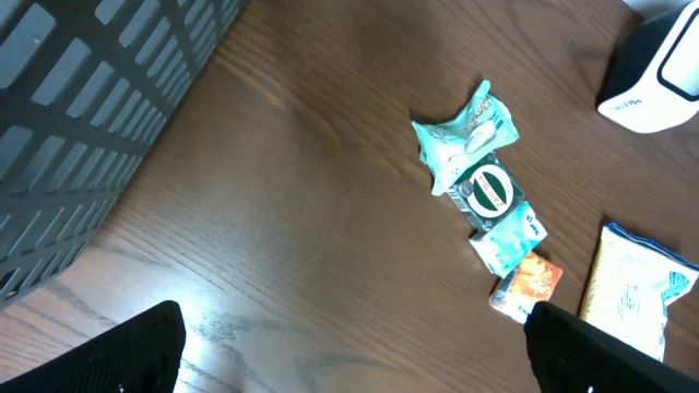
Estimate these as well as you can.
What is the lateral distance, with direction, from the gripper tips to the teal packet at pixel 457,141? Report lengths in metres.
Answer:
0.105 m to the right
Give the depth of the teal packet at pixel 457,141 relative to the camera. Report lengths in metres.
Answer:
0.355 m
Are the gripper fingertips closer than 0.8 m to the round label at pixel 494,191?
Answer:
yes
